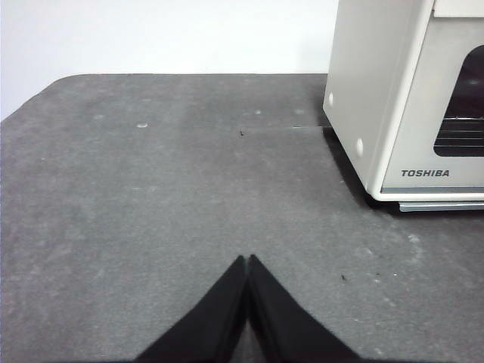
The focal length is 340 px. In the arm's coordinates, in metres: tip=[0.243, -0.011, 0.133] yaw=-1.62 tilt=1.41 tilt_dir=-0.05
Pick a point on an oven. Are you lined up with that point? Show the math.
Oven: pixel (408, 98)
Where the gripper would land if it went straight down: below the image
Error right in the image ≈ 0.117 m
Error up in the image ≈ 0.154 m
Image right, in the arm's axes = (cos(yaw), sin(yaw)) = (cos(-1.62), sin(-1.62)) = (-0.049, -0.999)
Image up, in the arm's axes = (-sin(yaw), cos(yaw)) = (0.999, -0.049)
Move = error right × image right + error up × image up = 0.117 × (-0.049, -0.999) + 0.154 × (0.999, -0.049) = (0.148, -0.124) m
Target = tip + move = (0.243, -0.011) + (0.148, -0.124) = (0.391, -0.135) m
Distance to move = √(0.148² + (-0.124)²) = 0.193 m
Lined up (within 0.02 m)? 0.193 ≥ 0.02, so no
